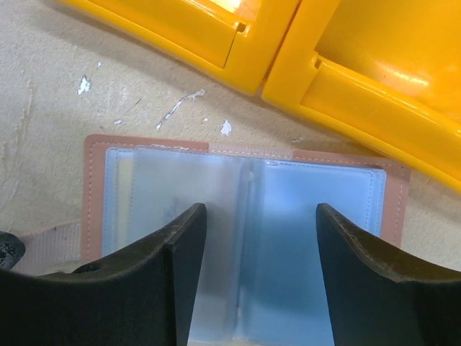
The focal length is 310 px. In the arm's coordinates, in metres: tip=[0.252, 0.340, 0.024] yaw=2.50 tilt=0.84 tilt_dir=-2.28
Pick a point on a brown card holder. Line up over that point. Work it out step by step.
Brown card holder: pixel (245, 151)
Where the gripper would land: (259, 206)
Gap right in the picture: about -0.007 m
Gap up in the picture: about 0.028 m
Picture right, in the arm's axes = (cos(yaw), sin(yaw)) = (cos(2.50), sin(2.50)) = (-0.801, 0.598)
Picture up, in the arm's axes = (-sin(yaw), cos(yaw)) = (-0.598, -0.801)
Move = gap right * picture right + gap up * picture up = -0.007 * (-0.801, 0.598) + 0.028 * (-0.598, -0.801) = (-0.011, -0.027) m
Goal = tip + move = (0.252, 0.340) + (-0.011, -0.027) = (0.241, 0.313) m
Length of the move = sqrt((-0.011)^2 + (-0.027)^2) = 0.029 m
Lined up to begin with (within 0.02 m)? 0.029 >= 0.02, so no
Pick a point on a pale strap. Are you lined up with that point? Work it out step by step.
Pale strap: pixel (47, 245)
Where the gripper would land: (259, 206)
Gap right in the picture: about -0.108 m
Gap up in the picture: about -0.019 m
Picture right, in the arm's axes = (cos(yaw), sin(yaw)) = (cos(2.50), sin(2.50)) = (-0.801, 0.598)
Picture up, in the arm's axes = (-sin(yaw), cos(yaw)) = (-0.598, -0.801)
Move = gap right * picture right + gap up * picture up = -0.108 * (-0.801, 0.598) + (-0.019) * (-0.598, -0.801) = (0.098, -0.049) m
Goal = tip + move = (0.252, 0.340) + (0.098, -0.049) = (0.350, 0.291) m
Length of the move = sqrt(0.098^2 + (-0.049)^2) = 0.110 m
Lined up (within 0.02 m)? 0.110 >= 0.02, so no
